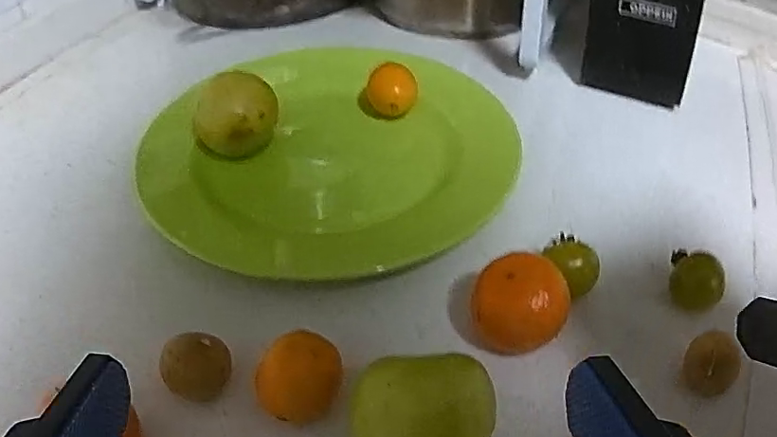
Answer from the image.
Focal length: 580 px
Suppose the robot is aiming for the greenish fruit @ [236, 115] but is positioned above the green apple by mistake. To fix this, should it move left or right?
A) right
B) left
B
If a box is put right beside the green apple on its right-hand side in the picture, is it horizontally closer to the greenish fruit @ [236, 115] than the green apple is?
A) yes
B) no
B
